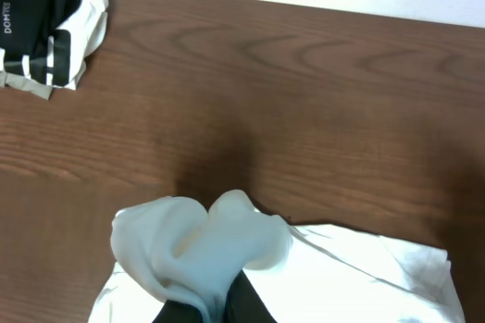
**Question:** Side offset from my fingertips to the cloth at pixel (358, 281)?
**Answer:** 18.2cm right.

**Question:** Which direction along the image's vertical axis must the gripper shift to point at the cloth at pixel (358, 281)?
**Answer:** Down.

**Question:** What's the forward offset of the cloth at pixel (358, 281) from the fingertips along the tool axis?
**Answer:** 20.4cm.

